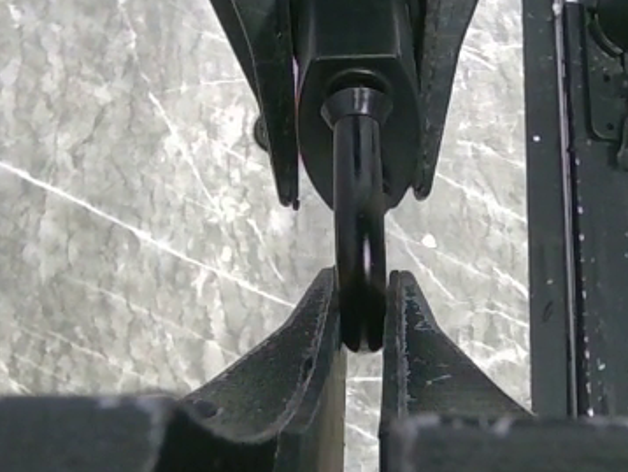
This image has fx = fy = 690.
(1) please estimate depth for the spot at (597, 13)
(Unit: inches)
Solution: About 19.8 in from the camera.
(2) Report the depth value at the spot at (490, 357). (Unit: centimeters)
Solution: Its depth is about 45.0 cm.
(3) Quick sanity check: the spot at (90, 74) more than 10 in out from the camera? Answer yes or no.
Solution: Yes.
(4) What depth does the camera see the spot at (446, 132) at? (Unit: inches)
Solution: Around 19.0 in.
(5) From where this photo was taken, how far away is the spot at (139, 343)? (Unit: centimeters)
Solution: Depth: 42.6 cm.
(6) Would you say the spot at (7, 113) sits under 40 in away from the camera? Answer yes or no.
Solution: Yes.
